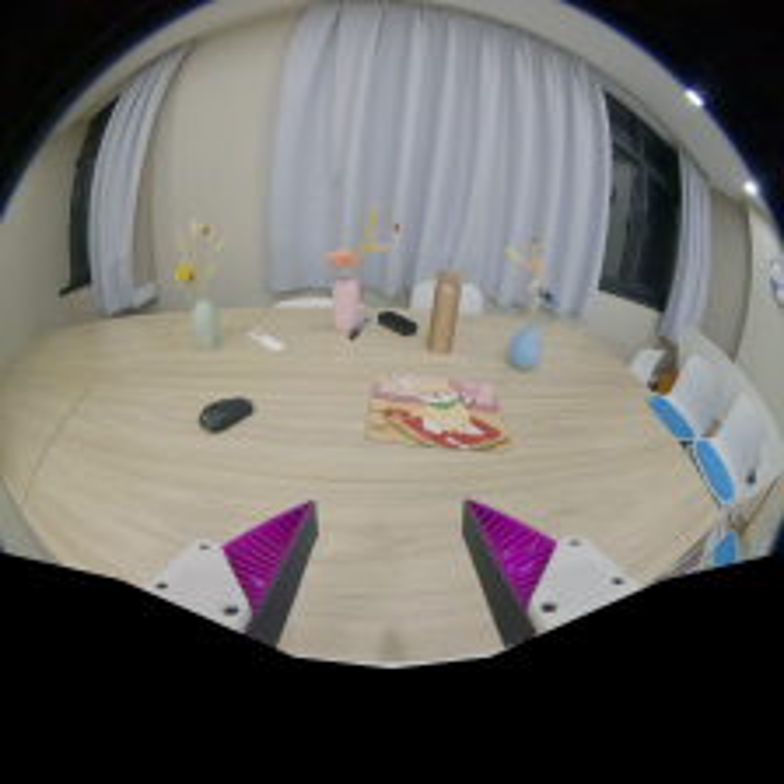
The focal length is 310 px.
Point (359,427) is 0.000 meters above the table.
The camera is 0.356 meters above the table.
